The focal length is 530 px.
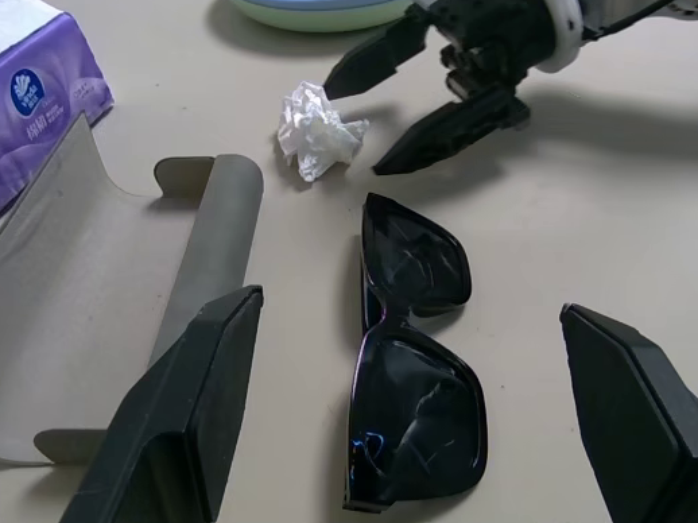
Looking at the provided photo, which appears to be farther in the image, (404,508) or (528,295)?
(528,295)

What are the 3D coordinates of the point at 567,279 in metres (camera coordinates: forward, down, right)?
(0.250, 0.009, 0.105)

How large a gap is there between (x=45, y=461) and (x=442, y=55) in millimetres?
295

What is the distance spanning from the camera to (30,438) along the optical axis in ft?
0.676

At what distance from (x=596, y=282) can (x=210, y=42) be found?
34.5 centimetres

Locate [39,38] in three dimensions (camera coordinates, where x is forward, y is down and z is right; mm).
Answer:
(305, -124, -172)

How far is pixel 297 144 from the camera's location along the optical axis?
307 millimetres

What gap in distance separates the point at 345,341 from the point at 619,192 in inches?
7.03

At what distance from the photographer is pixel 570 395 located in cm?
20.9

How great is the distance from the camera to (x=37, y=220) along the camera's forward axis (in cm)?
22.8

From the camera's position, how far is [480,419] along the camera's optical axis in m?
0.196

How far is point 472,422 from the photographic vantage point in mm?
195

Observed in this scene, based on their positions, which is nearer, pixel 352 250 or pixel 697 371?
pixel 697 371

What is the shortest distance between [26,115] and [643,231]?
0.339 meters

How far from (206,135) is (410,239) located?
16.7cm

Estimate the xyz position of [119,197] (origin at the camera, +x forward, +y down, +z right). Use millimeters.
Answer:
(298, -35, -127)

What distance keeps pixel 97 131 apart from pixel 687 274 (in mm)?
354

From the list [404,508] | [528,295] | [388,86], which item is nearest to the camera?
[404,508]

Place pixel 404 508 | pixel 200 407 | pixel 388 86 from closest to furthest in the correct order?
pixel 200 407
pixel 404 508
pixel 388 86

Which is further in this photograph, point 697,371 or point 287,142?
point 287,142

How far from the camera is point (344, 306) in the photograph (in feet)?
0.807

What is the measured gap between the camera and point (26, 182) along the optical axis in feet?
1.007

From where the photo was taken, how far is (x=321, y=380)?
0.220m
